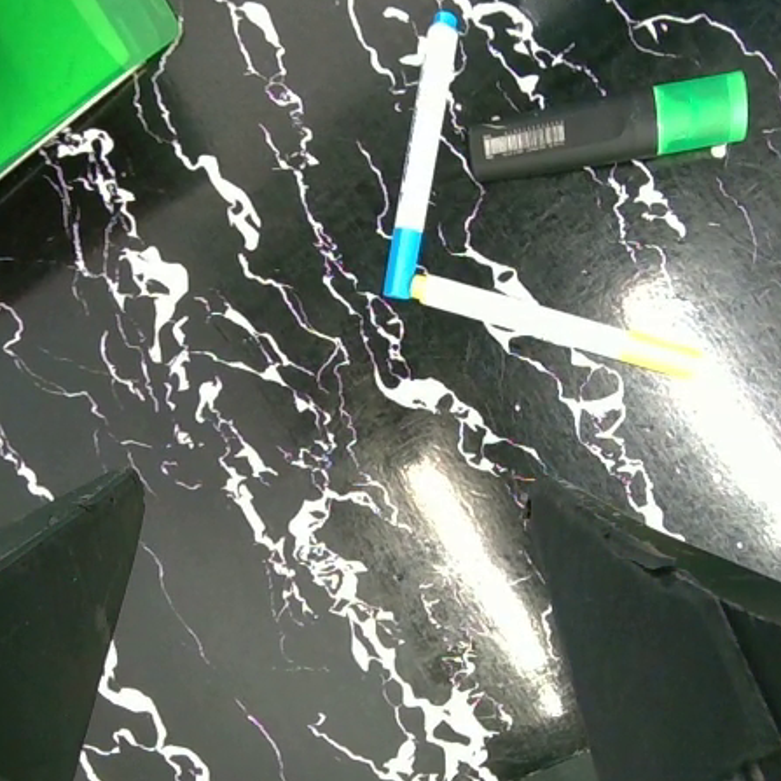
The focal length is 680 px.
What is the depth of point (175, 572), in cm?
34.5
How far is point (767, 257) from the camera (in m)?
0.272
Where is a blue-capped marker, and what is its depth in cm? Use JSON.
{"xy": [437, 70], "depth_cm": 29.2}
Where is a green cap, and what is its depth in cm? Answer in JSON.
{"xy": [701, 110], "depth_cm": 26.1}
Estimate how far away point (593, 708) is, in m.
0.113
